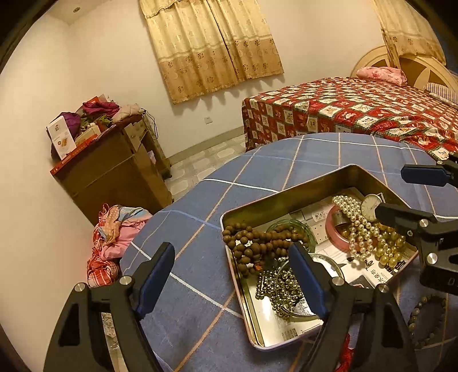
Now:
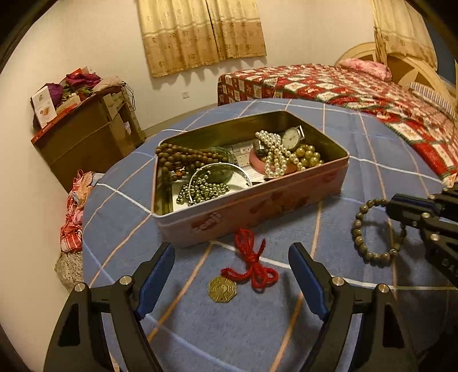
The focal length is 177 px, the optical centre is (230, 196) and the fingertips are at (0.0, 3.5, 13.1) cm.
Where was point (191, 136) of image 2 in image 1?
[257, 206]
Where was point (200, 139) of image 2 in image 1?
[267, 207]
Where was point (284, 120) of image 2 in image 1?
[355, 174]
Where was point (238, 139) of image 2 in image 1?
[307, 200]
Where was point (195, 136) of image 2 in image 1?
[261, 205]
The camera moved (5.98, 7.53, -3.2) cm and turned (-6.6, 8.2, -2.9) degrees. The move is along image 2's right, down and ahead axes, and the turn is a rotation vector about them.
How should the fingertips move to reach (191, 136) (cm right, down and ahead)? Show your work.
Same point in image 1: (257, 206)
Lens distortion: too large to triangulate
Estimated depth ≈ 24.0 cm
Right of the camera ≈ -5.7 cm
Down from the camera ≈ -8.7 cm
Offset = (right, down, depth) − fingertips = (-5.7, -8.7, 24.0) − (0.0, 3.5, 13.1) = (-5.7, -12.2, 10.9) cm
Would closing now pinch that exact spot? no
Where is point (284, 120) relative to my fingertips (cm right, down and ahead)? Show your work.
Same point in image 1: (355, 174)
Lens distortion: too large to triangulate
Estimated depth ≈ 25.3 cm
Right of the camera ≈ 8.5 cm
Down from the camera ≈ -12.2 cm
Offset = (right, down, depth) − fingertips = (8.5, -12.2, 25.3) − (0.0, 3.5, 13.1) = (8.5, -15.7, 12.2) cm
Would closing now pinch that exact spot? no
